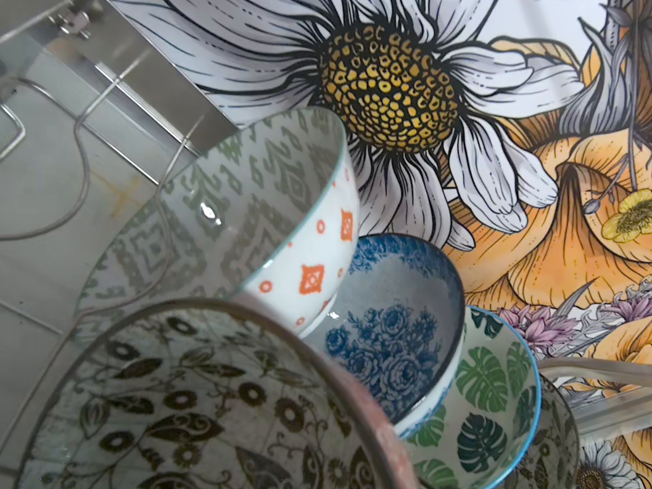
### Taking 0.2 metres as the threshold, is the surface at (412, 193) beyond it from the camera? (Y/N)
Y.

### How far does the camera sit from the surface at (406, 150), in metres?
0.32 metres.

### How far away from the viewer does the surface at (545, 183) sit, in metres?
0.33 metres.

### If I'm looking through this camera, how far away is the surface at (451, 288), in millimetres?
193 millimetres.

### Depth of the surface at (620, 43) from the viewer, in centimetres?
26 centimetres.

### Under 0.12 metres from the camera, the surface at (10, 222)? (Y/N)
N.

